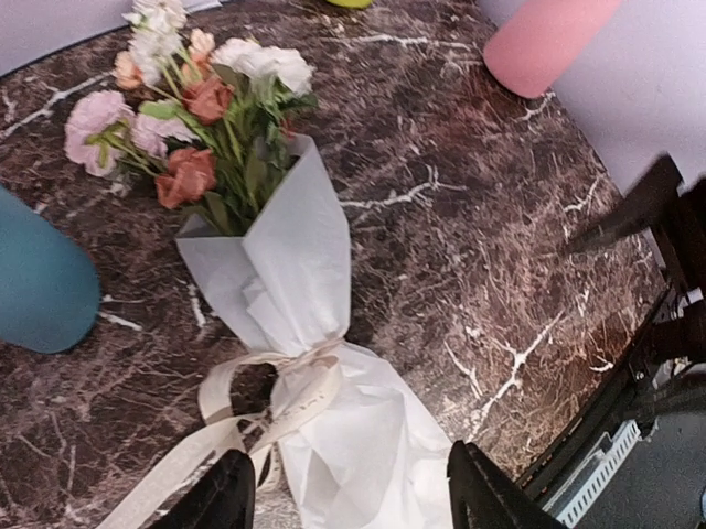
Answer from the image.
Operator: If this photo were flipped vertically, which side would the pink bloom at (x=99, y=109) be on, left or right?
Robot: left
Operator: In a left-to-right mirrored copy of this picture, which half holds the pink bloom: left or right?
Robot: right
